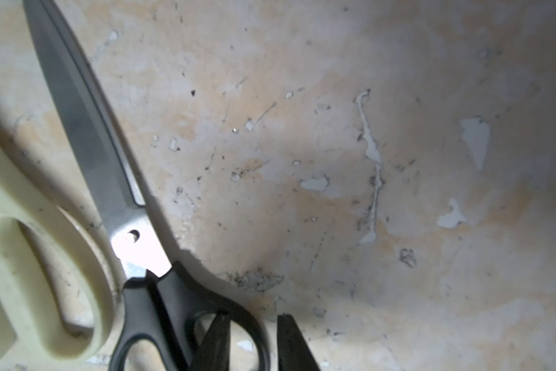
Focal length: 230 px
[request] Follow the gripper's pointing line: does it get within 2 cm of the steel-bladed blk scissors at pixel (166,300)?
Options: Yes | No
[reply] No
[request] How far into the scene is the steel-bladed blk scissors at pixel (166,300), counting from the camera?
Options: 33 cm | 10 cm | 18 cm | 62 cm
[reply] 10 cm
